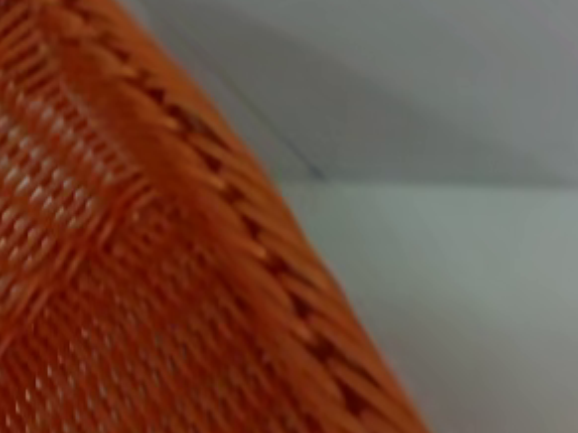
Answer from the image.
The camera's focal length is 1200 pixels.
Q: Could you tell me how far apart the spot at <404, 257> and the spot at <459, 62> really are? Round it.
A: 9cm
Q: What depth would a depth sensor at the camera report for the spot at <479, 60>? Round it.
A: 33cm
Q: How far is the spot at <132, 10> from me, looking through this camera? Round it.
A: 38cm
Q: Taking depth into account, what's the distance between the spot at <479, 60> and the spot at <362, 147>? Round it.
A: 8cm
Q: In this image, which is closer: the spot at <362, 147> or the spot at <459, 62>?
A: the spot at <459, 62>
